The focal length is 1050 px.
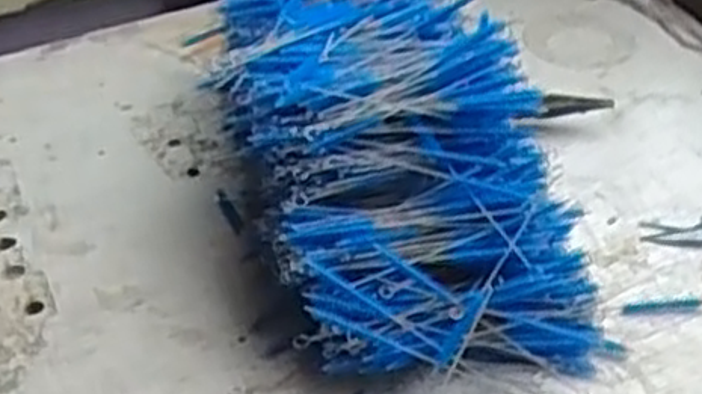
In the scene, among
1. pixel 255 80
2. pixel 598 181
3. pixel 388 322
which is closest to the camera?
pixel 388 322

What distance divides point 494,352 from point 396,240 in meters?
0.075

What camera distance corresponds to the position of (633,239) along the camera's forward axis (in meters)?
0.613

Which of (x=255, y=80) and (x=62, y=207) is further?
(x=62, y=207)

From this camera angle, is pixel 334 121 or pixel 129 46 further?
pixel 129 46

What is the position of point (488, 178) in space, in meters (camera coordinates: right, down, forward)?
(0.074, -0.010, 0.564)

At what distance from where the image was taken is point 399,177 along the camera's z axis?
1.865ft

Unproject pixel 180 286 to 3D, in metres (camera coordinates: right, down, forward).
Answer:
(-0.098, 0.051, 0.611)

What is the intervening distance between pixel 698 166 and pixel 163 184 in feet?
1.152

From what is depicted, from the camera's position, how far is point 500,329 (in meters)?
0.527

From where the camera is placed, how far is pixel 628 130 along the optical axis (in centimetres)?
70.6

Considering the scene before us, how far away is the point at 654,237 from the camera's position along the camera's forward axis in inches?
24.13

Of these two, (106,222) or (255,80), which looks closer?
(255,80)

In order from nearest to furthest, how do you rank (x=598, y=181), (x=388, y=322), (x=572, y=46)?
(x=388, y=322)
(x=598, y=181)
(x=572, y=46)

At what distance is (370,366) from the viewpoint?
1.687 ft

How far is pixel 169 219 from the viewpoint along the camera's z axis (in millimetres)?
672

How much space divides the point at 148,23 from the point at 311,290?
0.460 meters

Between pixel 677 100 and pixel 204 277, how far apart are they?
357 mm

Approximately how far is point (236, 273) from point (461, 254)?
0.150 m

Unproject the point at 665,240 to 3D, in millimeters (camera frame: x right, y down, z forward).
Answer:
(185, 26, 611)

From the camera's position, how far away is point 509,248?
52.8cm

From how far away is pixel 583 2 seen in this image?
0.877m

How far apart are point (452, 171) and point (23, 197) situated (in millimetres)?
301
